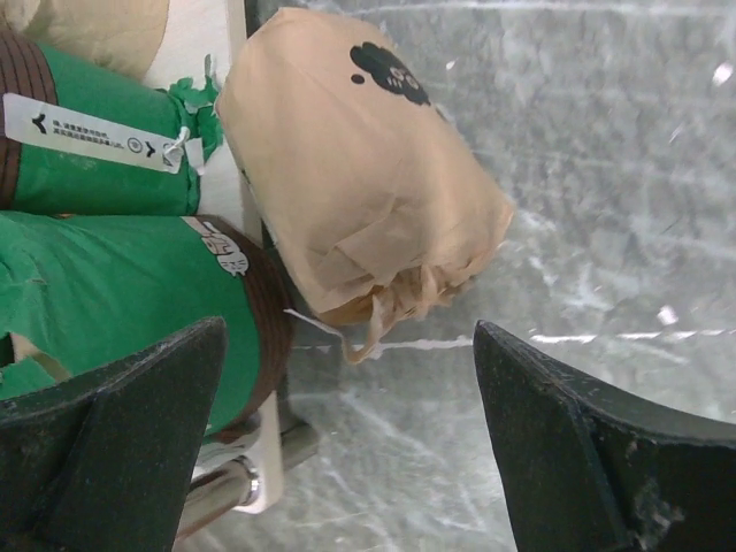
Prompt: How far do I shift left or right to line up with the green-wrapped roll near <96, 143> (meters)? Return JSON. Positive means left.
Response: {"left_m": 0.131}

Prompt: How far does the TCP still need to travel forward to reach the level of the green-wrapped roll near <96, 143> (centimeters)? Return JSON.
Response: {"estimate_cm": 10.2}

